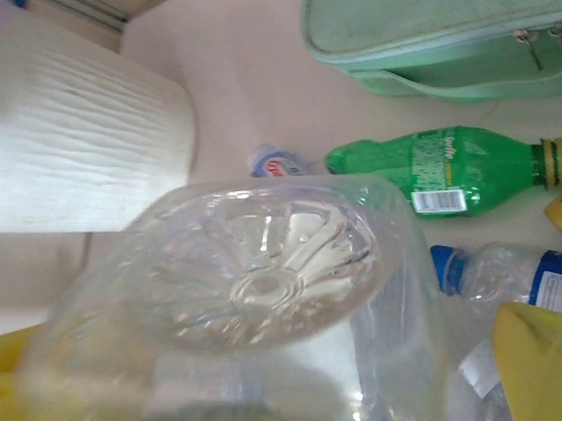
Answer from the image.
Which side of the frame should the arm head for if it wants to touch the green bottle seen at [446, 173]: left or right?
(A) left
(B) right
(B)
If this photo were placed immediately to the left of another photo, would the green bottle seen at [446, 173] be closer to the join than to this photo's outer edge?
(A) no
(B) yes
(B)
